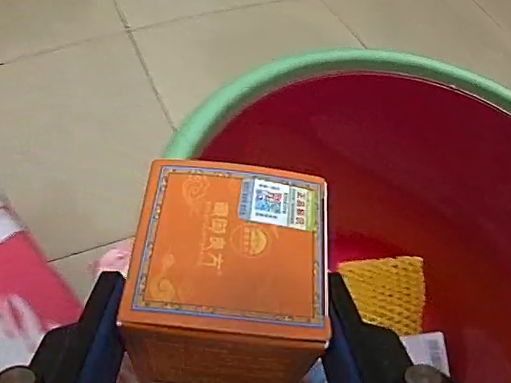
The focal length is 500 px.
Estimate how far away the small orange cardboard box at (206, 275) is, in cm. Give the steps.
Actual size ≈ 4.2 cm
Edges: (129, 267), (326, 288)
Apparent size = √((326 − 129)² + (288 − 267)²) = 198 px
Distance from the camera = focal length × actual size / apparent size = 500 × 4.2 / 198 = 10.6 cm
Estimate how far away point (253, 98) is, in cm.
24.2
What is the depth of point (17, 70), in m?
0.992
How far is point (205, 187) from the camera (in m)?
0.115
